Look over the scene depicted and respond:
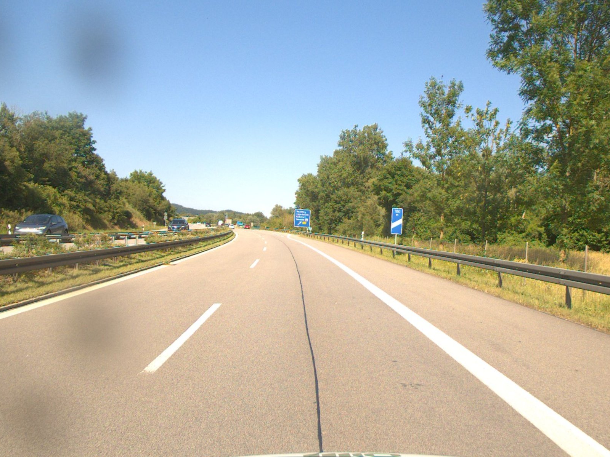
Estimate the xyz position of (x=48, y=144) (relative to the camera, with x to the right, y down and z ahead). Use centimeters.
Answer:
(-2875, -894, 6966)

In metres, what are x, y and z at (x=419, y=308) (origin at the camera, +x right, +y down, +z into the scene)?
(2.19, 1.45, 11.65)

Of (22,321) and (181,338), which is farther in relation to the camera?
(22,321)

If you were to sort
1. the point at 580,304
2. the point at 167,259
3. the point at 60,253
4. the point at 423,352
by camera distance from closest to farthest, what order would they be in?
the point at 423,352 < the point at 580,304 < the point at 60,253 < the point at 167,259

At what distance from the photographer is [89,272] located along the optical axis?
57.5 feet

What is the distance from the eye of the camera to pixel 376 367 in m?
6.76

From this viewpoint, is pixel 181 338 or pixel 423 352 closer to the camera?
pixel 423 352

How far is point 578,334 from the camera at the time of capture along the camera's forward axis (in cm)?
868

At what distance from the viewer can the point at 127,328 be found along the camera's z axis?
9436 mm

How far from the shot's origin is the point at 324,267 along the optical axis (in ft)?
79.1

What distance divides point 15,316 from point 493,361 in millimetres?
8033

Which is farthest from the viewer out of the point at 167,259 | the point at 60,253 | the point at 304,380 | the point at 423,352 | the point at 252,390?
the point at 167,259

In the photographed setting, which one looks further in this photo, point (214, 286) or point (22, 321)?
point (214, 286)

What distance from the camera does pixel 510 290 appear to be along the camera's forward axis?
1444 centimetres

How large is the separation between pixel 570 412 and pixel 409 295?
350 inches

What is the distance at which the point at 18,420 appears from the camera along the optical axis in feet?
16.1

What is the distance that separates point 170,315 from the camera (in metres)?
10.8

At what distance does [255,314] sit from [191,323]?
134 centimetres

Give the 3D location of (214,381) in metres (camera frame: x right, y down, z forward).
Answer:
(-0.89, 1.45, 6.11)

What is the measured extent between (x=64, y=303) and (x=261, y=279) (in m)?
6.68

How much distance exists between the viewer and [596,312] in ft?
36.8

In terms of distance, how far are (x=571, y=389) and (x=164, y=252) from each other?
82.6 ft

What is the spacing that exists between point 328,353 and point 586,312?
214 inches
